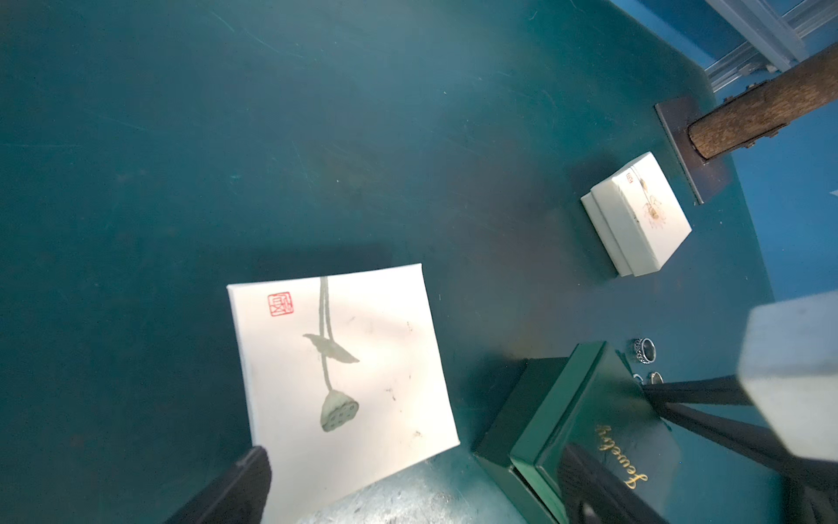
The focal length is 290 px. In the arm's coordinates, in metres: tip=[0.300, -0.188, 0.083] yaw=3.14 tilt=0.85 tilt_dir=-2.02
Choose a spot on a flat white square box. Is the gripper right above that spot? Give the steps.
Flat white square box: at (340, 362)
Spot straight below the gripper: (379, 423)
Gap right in the picture: about -0.018 m
Gap up in the picture: about 0.023 m
Picture right, in the arm's axes = (cos(yaw), sin(yaw)) = (cos(3.14), sin(3.14)) = (-1.000, 0.002)
Picture up, in the arm's axes = (-sin(yaw), cos(yaw)) = (-0.002, -1.000)
Move = gap right * picture right + gap up * picture up = -0.018 * (-1.000, 0.002) + 0.023 * (-0.002, -1.000) = (0.018, -0.023) m
Goal = tip + move = (0.300, -0.188) + (0.018, -0.023) = (0.318, -0.211) m
Length of the move = sqrt(0.018^2 + (-0.023)^2) = 0.029 m
Lined up (within 0.02 m)? 0.029 >= 0.02, so no
